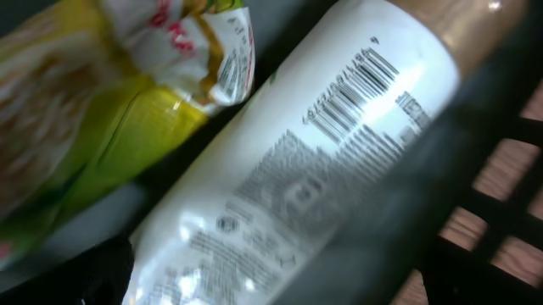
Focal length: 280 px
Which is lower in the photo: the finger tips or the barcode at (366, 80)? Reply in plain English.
In the photo, the finger tips appear lower than the barcode at (366, 80).

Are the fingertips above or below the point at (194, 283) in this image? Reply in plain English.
The fingertips appear above the point at (194, 283) in the image.

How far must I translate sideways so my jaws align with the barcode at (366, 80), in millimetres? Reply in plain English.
Lining my fingers up with the barcode at (366, 80) takes a sideways move of 30 millimetres right.

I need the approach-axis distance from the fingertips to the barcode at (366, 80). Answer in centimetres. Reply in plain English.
Measured along the approach axis, the fingertips are short of the barcode at (366, 80) by 1.5 centimetres.

